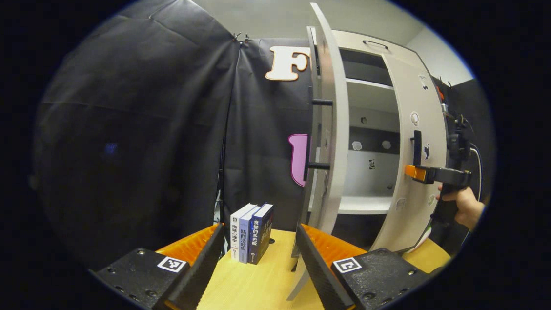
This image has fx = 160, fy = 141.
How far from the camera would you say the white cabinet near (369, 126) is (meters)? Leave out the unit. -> 0.619
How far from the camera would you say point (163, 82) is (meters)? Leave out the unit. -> 0.354
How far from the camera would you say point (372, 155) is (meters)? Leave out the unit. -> 0.619
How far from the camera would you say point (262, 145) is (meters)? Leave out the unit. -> 0.756
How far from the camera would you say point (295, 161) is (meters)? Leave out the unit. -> 0.737
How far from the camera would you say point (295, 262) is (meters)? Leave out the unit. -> 0.489
